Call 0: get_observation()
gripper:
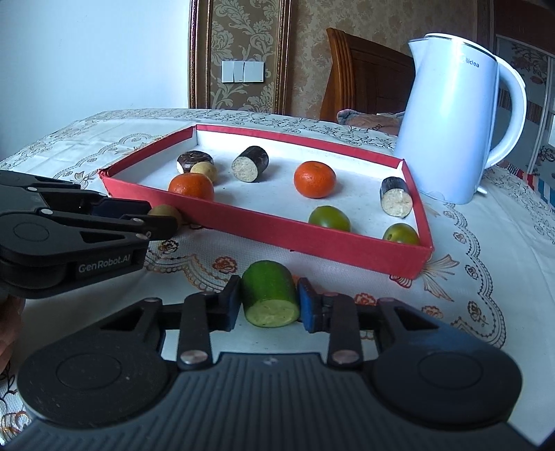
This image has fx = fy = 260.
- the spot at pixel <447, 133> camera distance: 27.1 centimeters
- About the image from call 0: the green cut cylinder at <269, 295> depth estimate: 11.9 centimeters
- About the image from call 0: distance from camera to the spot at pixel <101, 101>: 79.6 centimeters
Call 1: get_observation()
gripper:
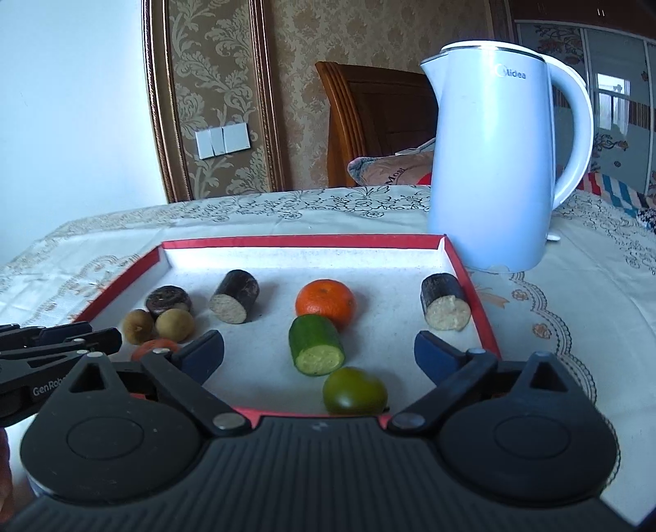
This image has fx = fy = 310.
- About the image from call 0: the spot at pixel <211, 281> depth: 17.5 centimeters
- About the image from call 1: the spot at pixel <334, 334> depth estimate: 18.7 centimeters
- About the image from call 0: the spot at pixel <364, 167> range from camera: 32.6 centimeters
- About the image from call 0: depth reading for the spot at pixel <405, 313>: 7.6 centimeters
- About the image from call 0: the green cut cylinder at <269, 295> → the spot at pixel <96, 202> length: 14.2 centimeters
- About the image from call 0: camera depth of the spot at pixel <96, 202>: 15.9 centimeters
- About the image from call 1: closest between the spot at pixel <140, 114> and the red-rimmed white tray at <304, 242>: The red-rimmed white tray at <304, 242>
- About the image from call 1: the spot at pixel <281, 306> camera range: 25.9 centimeters
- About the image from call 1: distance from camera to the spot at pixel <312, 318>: 19.5 centimeters
